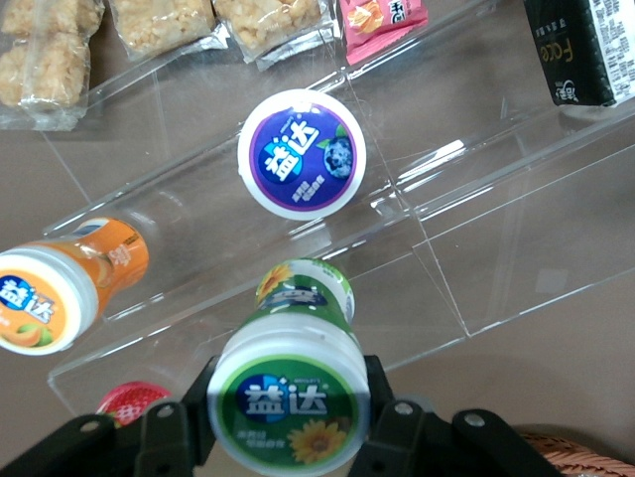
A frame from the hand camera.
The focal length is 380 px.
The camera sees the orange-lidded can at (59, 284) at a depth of 18.1 cm.
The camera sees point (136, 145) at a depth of 32.6 cm.
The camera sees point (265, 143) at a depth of 15.9 cm.
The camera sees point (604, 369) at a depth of 37.6 cm.
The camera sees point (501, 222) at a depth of 33.7 cm.
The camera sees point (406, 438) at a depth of 9.0 cm.
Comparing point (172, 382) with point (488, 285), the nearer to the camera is point (172, 382).
